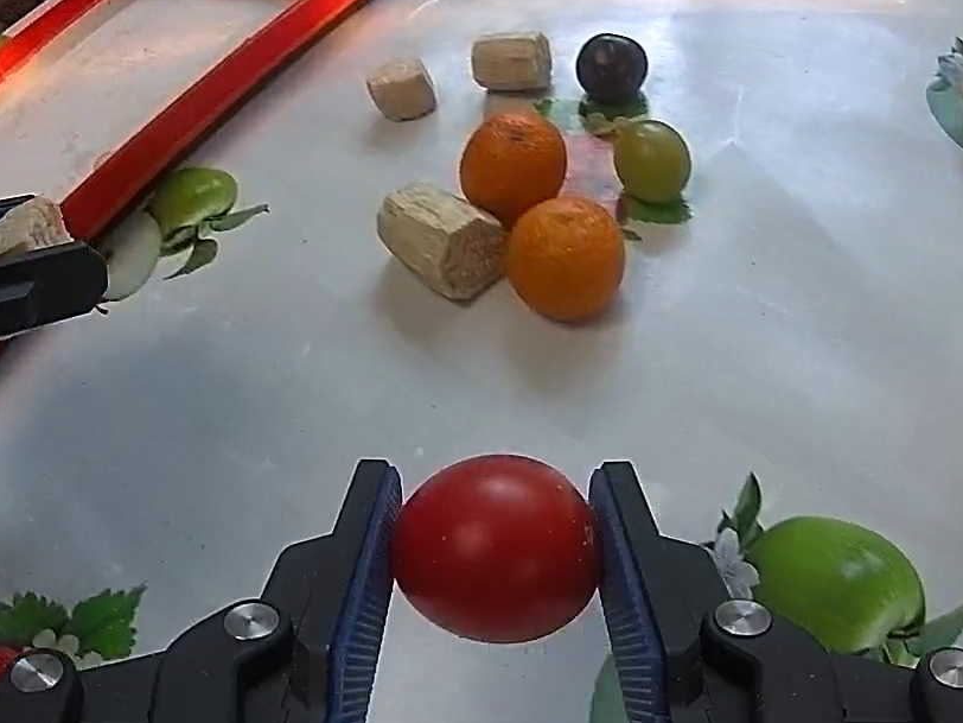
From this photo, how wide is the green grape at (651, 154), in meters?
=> 0.025
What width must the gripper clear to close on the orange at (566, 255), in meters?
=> 0.034
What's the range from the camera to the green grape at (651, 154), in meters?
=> 0.229
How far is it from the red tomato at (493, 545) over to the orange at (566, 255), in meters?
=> 0.116
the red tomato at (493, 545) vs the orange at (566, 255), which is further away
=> orange
